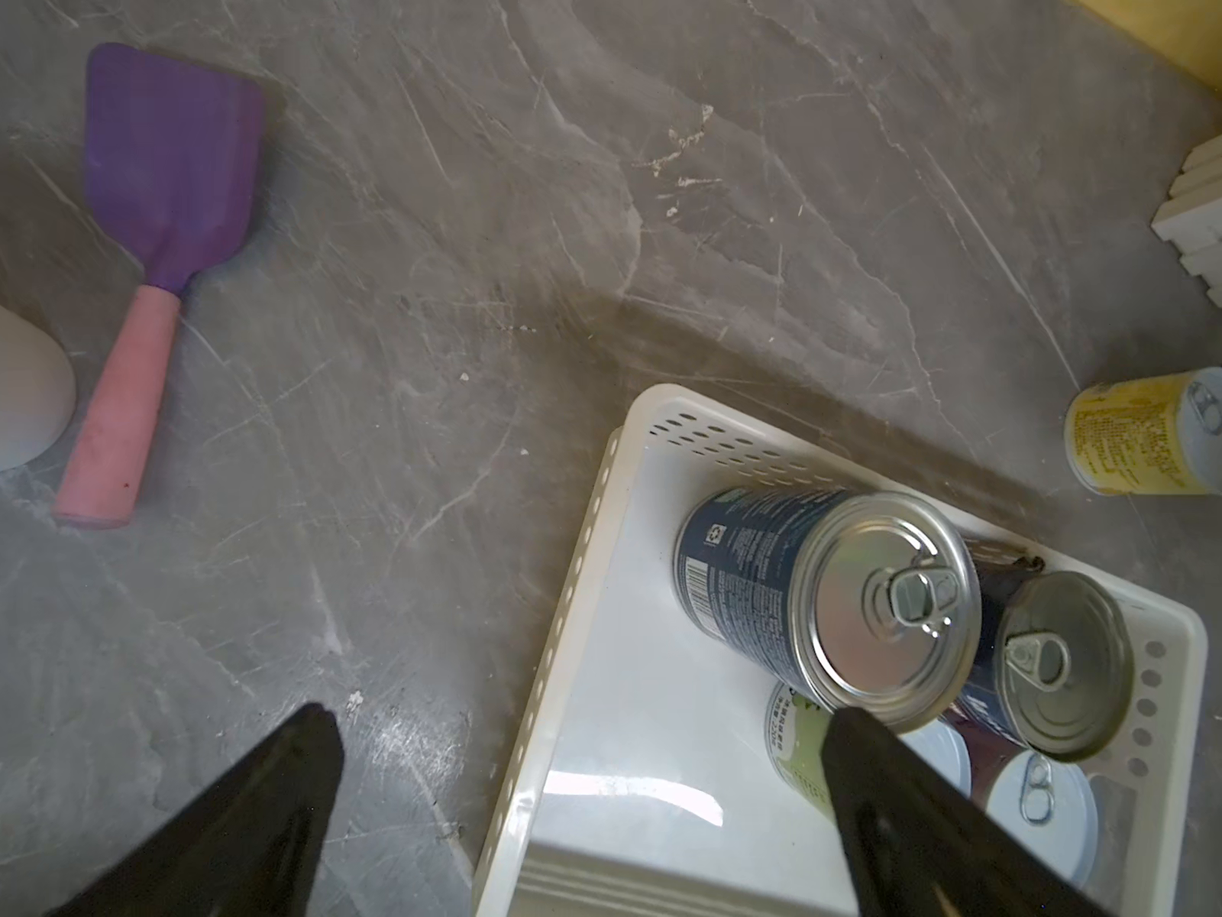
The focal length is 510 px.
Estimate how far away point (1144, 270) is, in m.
0.401
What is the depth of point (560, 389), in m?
0.291
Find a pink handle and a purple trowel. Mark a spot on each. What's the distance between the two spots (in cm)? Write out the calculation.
Pink handle: at (108, 460), depth ≈ 21.5 cm
Purple trowel: at (175, 119), depth ≈ 24.2 cm
Gap in the image plane ≈ 15.1 cm
Depth gap = 24.2 - 21.5 = 2.7 cm
Straight-line distance = √(gap in the image plane² + depth gap²) = √(15.1² + 2.7²) = 15.3 cm
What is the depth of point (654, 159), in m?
0.314
